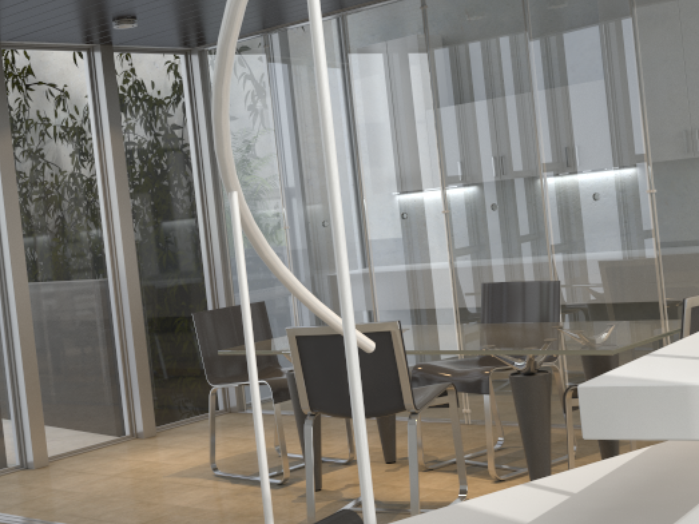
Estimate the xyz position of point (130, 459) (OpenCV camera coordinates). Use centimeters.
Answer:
(-137, 124, 736)

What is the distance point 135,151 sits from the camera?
27.0 feet

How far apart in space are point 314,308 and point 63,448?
5.46 meters

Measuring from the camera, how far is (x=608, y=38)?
659cm

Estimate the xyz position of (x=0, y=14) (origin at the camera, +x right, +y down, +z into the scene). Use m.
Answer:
(-1.93, -1.37, 6.41)

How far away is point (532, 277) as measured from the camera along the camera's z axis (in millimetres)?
7087

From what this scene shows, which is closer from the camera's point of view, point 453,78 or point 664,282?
point 664,282

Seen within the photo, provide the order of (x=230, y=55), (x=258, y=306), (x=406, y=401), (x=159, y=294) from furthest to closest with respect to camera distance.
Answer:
(x=159, y=294)
(x=258, y=306)
(x=406, y=401)
(x=230, y=55)

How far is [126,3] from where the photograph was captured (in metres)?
6.56

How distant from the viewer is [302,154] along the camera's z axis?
26.5 ft

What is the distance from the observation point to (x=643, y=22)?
645 cm

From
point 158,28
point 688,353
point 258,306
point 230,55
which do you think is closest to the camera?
point 688,353

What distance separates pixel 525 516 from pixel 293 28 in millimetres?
6763

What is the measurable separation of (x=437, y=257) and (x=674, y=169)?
1.61m

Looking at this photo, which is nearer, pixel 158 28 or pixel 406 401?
pixel 406 401

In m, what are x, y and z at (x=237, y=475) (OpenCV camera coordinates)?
(-0.62, 1.18, 6.54)

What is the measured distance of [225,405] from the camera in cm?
878

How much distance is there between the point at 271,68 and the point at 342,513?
5.69m

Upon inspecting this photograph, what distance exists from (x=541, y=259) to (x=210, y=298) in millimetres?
2740

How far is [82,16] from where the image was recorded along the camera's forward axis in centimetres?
680

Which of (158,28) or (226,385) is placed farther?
(158,28)

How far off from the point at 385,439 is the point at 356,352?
5.04 m

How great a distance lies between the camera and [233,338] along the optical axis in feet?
22.3
